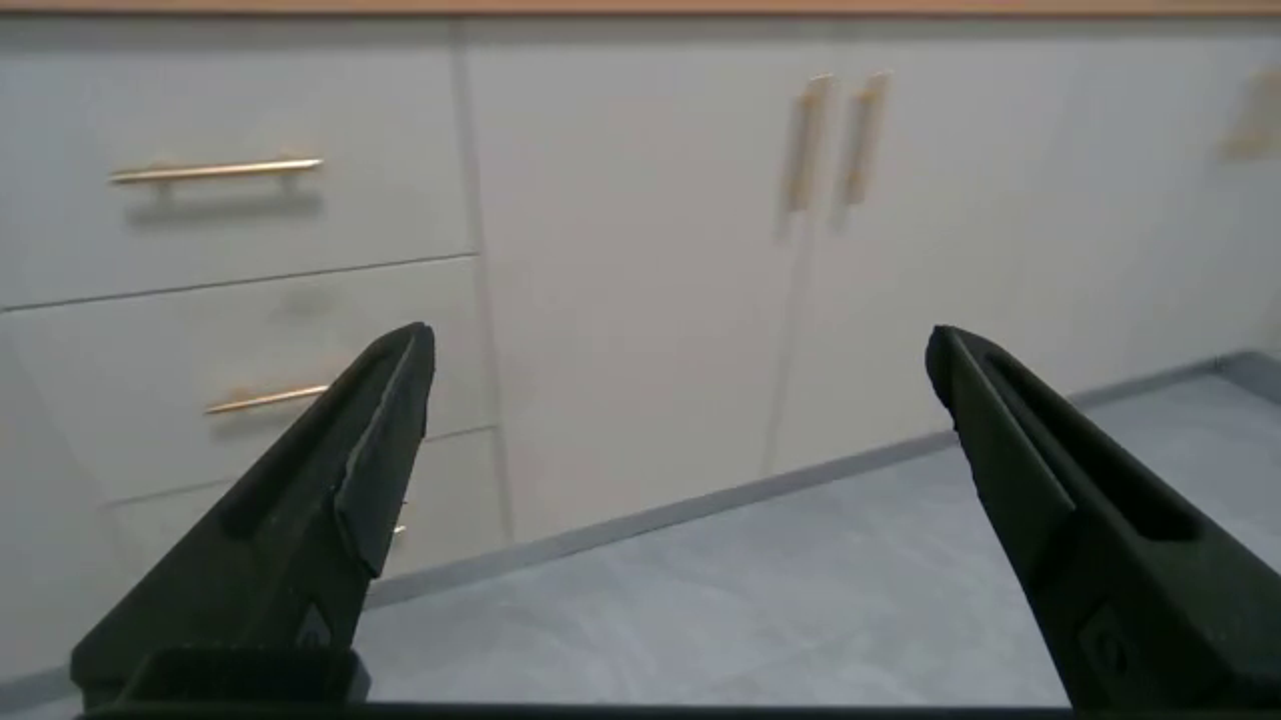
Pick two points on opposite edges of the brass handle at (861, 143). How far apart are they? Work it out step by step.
True span ≈ 14.7 cm
Edge pixels: (849, 203), (875, 75)
Span in pixels = sqrt((875 - 849)^2 + (203 - 75)^2) = 131 px
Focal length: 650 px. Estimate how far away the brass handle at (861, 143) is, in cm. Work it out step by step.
Depth = focal length * true span / span in pixels = 650 * 14.7 / 131 = 72.9 cm
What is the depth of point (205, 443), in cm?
65.3
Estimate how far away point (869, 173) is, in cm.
79.5
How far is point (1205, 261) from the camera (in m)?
1.175
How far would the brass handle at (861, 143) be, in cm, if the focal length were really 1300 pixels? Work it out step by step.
Depth = focal length * true span / span in pixels = 1300 * 14.7 / 131 = 145.9 cm
